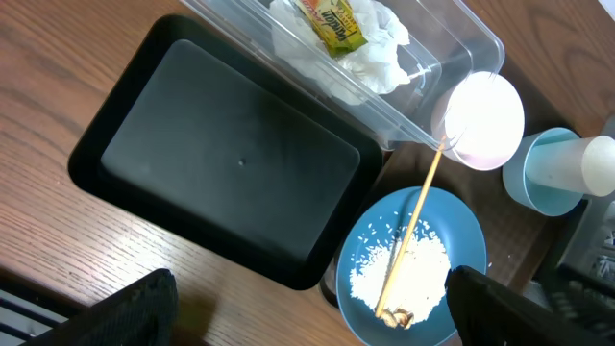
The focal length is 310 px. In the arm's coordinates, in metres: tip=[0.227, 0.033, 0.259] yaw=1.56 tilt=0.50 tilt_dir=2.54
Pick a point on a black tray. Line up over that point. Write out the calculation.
Black tray: pixel (231, 159)
Spot straight below the gripper: (239, 191)
Offset right in the picture ~ -0.009 m
Offset up in the picture ~ 0.037 m
Picture right, in the arm's axes = (cos(yaw), sin(yaw)) = (cos(1.56), sin(1.56)) = (0.011, 1.000)
Picture up, in the arm's axes = (-sin(yaw), cos(yaw)) = (-1.000, 0.011)
Move = offset right * picture right + offset up * picture up = -0.009 * (0.011, 1.000) + 0.037 * (-1.000, 0.011) = (-0.037, -0.009) m
Target = tip + move = (0.227, 0.033) + (-0.037, -0.009) = (0.190, 0.024) m
Length of the move = sqrt((-0.037)**2 + (-0.009)**2) = 0.038 m
Lined up before moving (within 0.02 m)? 0.038 >= 0.02, so no
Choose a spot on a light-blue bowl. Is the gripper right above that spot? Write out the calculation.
Light-blue bowl: pixel (517, 177)
Spot straight below the gripper: (239, 191)
Offset right in the picture ~ 0.365 m
Offset up in the picture ~ 0.017 m
Picture right, in the arm's axes = (cos(yaw), sin(yaw)) = (cos(1.56), sin(1.56)) = (0.011, 1.000)
Picture up, in the arm's axes = (-sin(yaw), cos(yaw)) = (-1.000, 0.011)
Move = offset right * picture right + offset up * picture up = 0.365 * (0.011, 1.000) + 0.017 * (-1.000, 0.011) = (-0.013, 0.365) m
Target = tip + move = (0.227, 0.033) + (-0.013, 0.365) = (0.214, 0.398) m
Length of the move = sqrt((-0.013)**2 + 0.365**2) = 0.365 m
Lined up (within 0.02 m)? 0.365 >= 0.02, so no
